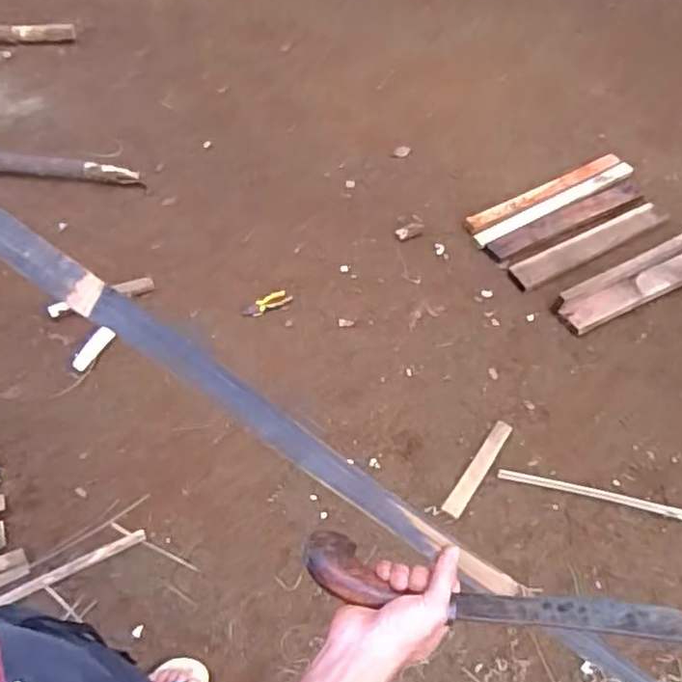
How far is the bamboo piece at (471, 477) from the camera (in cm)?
174.0
